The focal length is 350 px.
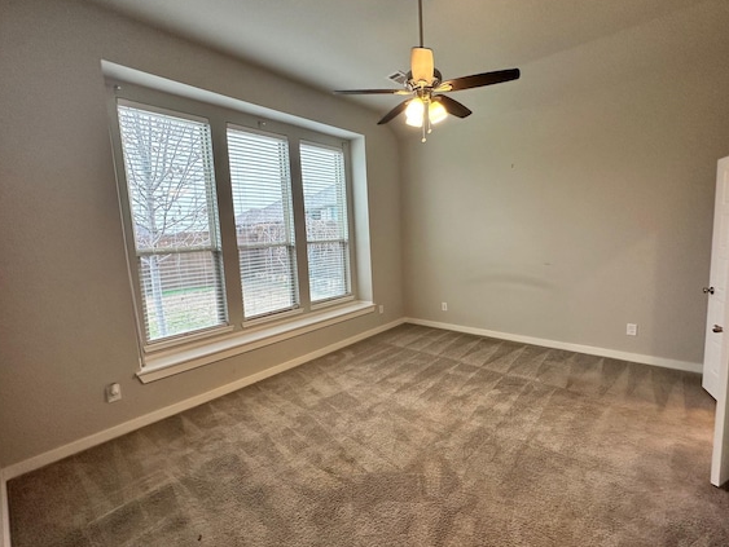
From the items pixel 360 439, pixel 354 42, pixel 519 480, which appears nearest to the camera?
pixel 519 480

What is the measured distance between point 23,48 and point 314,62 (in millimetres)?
2020

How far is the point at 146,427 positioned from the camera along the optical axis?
278 centimetres

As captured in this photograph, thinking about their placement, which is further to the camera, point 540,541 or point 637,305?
point 637,305

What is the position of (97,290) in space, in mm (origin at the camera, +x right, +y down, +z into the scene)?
(-1891, 118, 2554)

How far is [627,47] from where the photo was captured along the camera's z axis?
2929mm

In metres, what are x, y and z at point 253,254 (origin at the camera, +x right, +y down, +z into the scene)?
(-1.18, -0.21, 3.77)

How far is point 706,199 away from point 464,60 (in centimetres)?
256

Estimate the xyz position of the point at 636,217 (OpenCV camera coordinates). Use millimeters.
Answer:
(2755, -564, 3405)

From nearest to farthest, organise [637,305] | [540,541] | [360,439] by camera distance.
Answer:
[540,541], [360,439], [637,305]

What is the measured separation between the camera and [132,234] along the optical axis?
9.53 ft

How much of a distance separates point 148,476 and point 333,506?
47.7 inches

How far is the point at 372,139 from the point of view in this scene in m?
4.67

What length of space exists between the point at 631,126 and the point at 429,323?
10.9ft

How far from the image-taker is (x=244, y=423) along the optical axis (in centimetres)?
278

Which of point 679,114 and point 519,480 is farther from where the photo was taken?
point 679,114

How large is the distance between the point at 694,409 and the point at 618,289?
51.9 inches

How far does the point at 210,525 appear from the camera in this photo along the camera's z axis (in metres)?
1.82

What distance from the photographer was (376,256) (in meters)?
4.88

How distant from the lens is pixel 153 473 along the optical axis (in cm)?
223

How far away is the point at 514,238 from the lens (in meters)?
4.21

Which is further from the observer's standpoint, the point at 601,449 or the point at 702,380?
the point at 702,380

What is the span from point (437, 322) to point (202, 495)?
3696mm
